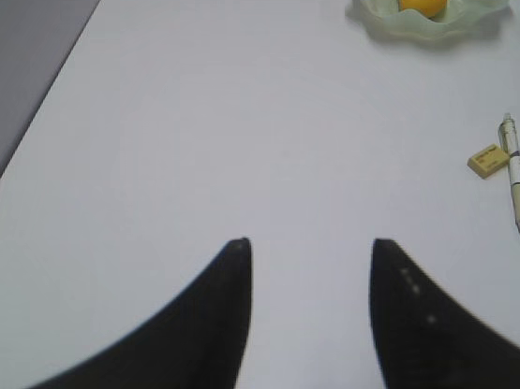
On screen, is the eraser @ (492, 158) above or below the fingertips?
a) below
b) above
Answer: b
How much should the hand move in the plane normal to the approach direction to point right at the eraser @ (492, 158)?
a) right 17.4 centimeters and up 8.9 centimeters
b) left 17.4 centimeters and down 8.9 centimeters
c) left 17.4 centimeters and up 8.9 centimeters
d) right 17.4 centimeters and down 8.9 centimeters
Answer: d
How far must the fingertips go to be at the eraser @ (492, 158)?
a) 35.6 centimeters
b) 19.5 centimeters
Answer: a
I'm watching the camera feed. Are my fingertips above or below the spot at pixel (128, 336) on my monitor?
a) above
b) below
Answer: a
